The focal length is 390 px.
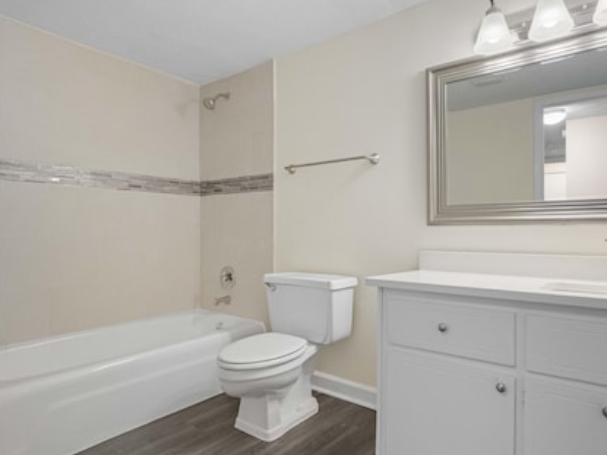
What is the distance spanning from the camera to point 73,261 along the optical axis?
100 inches

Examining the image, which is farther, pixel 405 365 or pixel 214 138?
pixel 214 138

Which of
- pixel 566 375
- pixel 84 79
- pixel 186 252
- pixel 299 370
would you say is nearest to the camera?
pixel 566 375

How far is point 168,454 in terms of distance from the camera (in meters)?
1.74

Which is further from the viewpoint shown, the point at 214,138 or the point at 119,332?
the point at 214,138

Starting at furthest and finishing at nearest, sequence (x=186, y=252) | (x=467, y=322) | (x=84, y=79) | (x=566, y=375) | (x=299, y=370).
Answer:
(x=186, y=252), (x=84, y=79), (x=299, y=370), (x=467, y=322), (x=566, y=375)

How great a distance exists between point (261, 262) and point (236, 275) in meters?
0.28

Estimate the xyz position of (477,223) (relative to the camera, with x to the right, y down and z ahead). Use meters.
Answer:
(0.82, -0.01, 1.83)

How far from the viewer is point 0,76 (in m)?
2.32

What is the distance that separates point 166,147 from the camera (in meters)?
3.04

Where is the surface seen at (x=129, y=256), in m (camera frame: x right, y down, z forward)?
(-1.21, 0.22, 2.80)

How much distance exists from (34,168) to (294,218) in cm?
156

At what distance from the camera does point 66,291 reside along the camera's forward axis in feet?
8.18

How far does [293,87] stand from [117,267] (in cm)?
169

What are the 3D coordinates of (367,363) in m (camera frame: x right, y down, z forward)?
(0.37, 0.79, 2.19)

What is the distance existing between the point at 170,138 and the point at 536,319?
272 centimetres

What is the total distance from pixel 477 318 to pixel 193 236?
240 cm

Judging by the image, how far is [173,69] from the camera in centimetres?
296

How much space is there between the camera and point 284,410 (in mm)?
1982

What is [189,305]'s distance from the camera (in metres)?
3.14

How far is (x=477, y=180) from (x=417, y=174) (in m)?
0.32

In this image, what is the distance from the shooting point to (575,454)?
3.55 feet

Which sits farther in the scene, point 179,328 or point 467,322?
point 179,328
